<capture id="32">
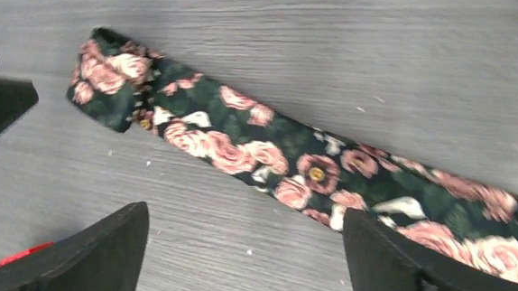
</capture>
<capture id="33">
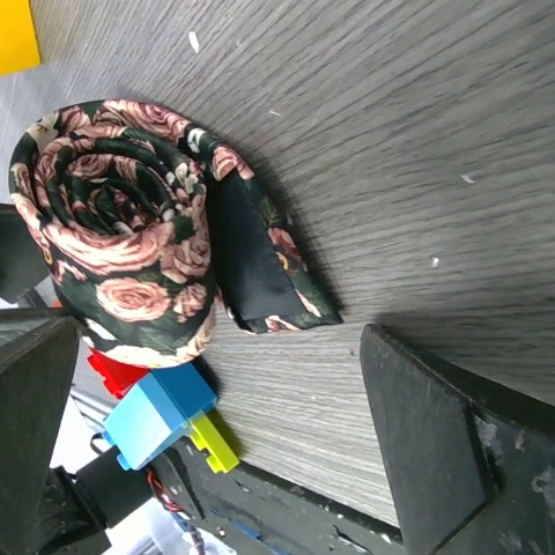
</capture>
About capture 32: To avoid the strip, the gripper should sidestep left.
